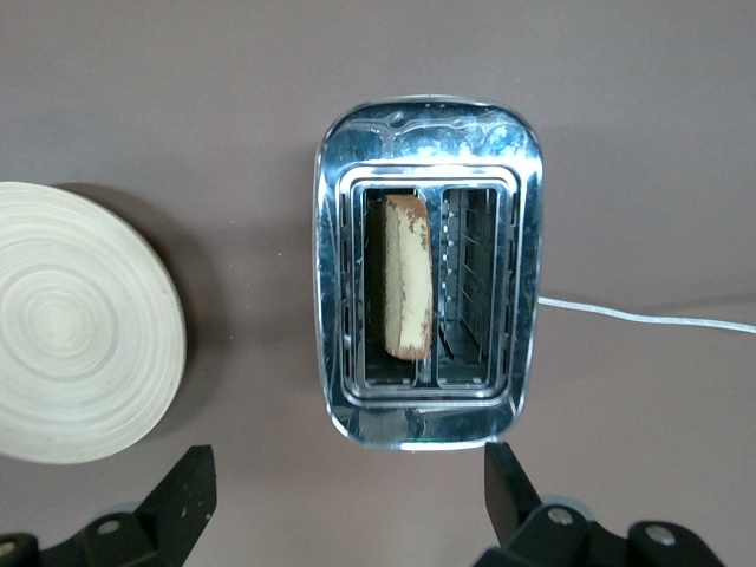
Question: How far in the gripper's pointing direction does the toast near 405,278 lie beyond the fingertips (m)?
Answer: roughly 0.106 metres

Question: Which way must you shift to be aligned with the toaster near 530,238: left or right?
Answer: right

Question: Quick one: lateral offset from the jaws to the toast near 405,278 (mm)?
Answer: 26 millimetres right

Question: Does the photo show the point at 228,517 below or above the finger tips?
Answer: below

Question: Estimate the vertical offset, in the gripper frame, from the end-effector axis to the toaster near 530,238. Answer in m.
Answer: 0.074 metres up

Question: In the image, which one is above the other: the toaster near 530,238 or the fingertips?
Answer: the toaster near 530,238

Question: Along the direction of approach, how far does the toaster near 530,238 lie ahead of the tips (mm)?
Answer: roughly 150 millimetres

